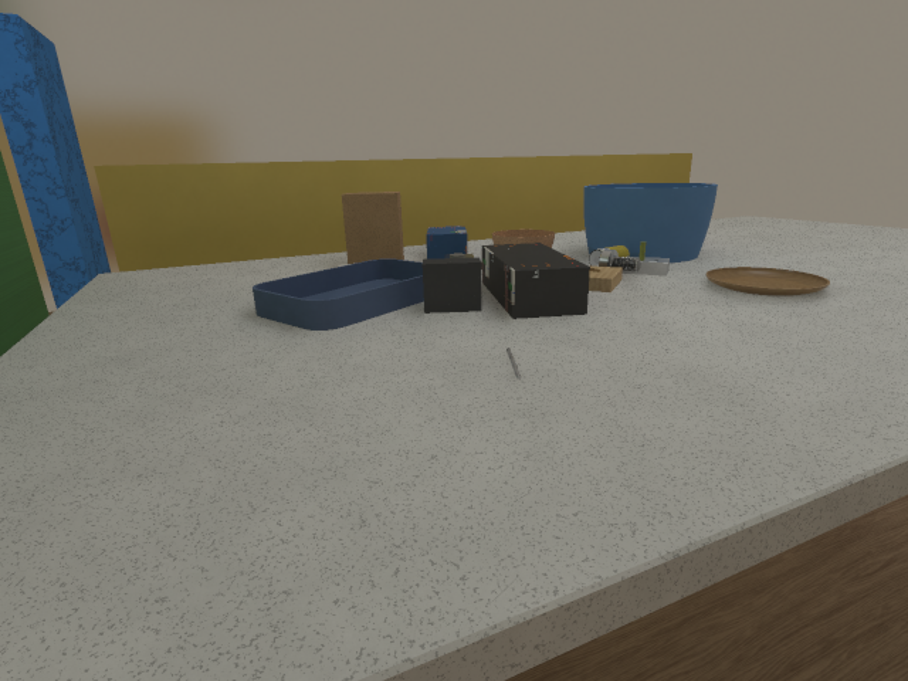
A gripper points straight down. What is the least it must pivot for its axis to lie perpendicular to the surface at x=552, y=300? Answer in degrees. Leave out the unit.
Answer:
90
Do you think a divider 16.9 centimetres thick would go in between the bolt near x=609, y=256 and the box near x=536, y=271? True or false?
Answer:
False.
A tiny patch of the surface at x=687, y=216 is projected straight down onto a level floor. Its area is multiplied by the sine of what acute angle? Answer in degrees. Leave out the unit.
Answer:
6
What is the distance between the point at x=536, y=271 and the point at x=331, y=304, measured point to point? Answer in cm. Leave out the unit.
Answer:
22.2
